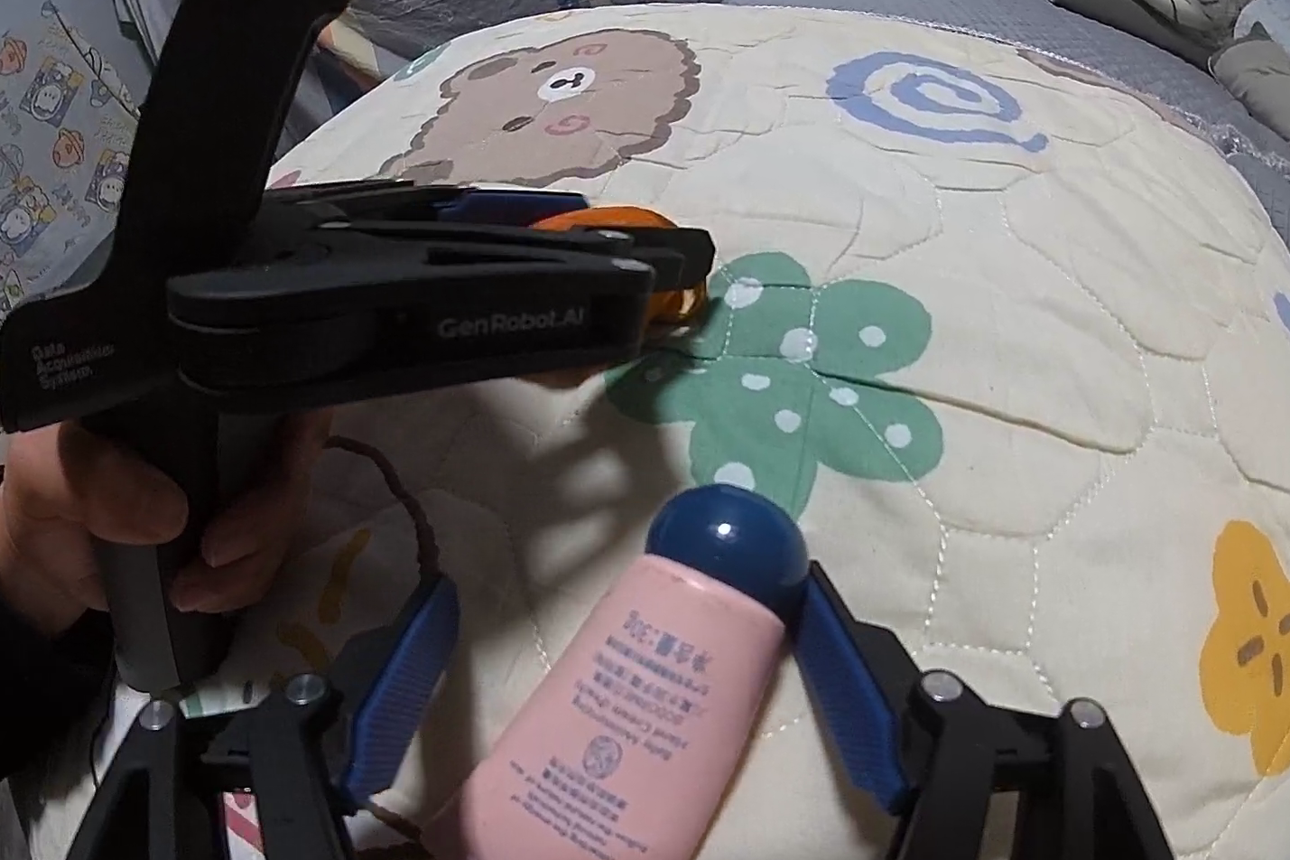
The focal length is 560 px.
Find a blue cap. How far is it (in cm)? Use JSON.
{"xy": [727, 531], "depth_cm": 10.8}
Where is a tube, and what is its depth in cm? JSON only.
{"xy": [586, 813], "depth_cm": 8.6}
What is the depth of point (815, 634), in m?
0.105
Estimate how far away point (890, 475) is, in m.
0.133
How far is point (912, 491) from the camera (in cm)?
12.8
